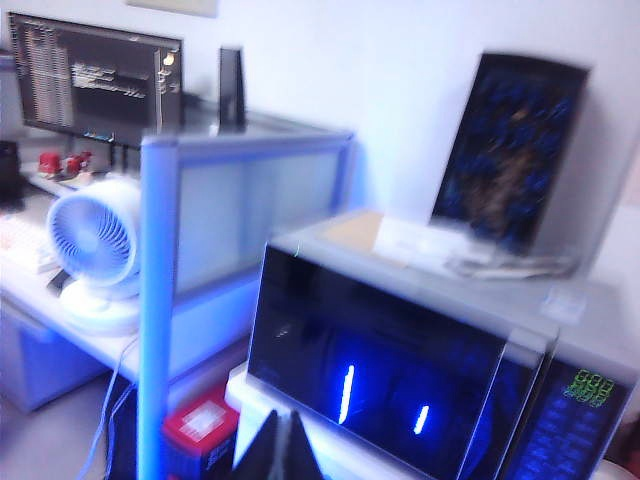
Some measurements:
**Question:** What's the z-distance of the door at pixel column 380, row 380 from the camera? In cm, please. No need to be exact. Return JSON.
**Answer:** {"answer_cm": 59}

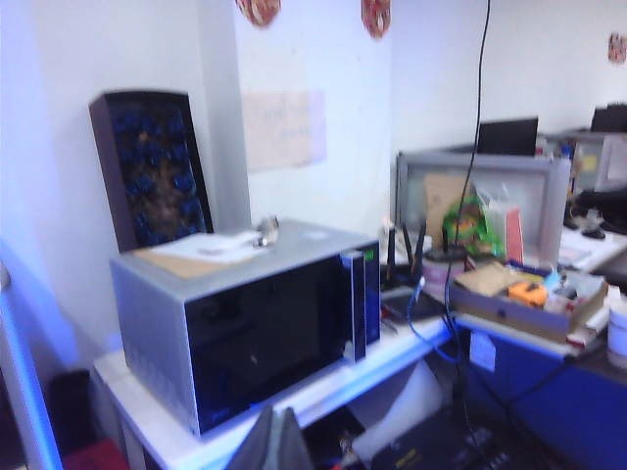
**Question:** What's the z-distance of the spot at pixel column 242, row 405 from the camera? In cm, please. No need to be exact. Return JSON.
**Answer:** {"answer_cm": 78}

